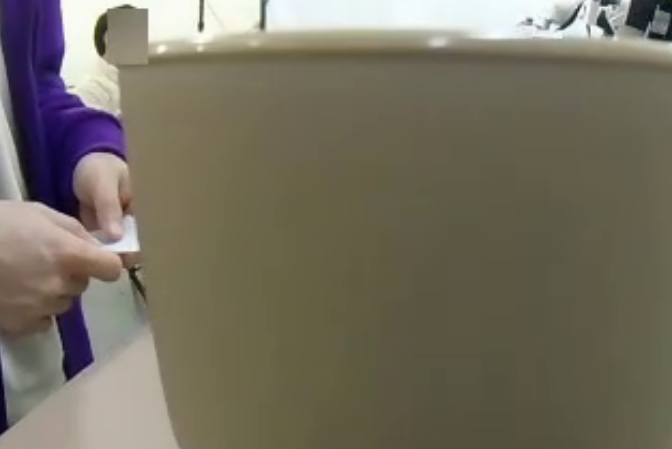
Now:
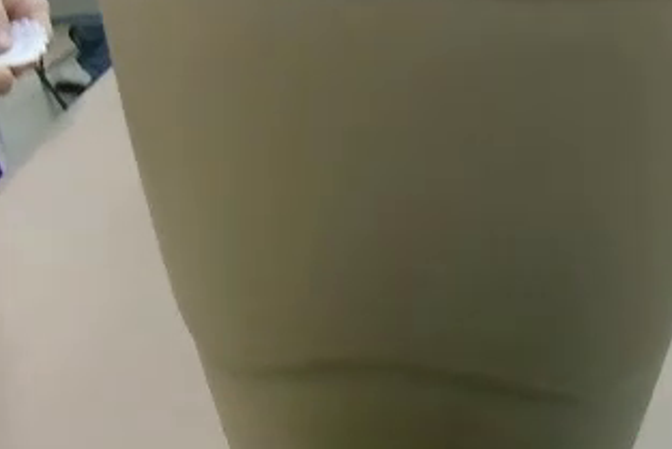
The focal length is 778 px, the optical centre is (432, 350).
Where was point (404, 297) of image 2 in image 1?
moved
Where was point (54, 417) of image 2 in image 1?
out of view
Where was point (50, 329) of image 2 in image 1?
out of view
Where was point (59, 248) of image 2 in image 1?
[154, 439]
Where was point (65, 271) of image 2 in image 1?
out of view
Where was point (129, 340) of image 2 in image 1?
out of view
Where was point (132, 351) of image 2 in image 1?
out of view
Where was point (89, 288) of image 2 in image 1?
out of view
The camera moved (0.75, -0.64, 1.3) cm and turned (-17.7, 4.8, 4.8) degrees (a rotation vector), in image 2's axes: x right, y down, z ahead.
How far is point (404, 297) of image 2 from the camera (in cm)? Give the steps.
Same point in image 1: it moved, so can't triangulate
Depth by eye ≈ 7.9 cm
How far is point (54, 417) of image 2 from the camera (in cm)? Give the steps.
Same point in image 1: out of view, so can't triangulate
Depth by eye ≈ 23.2 cm
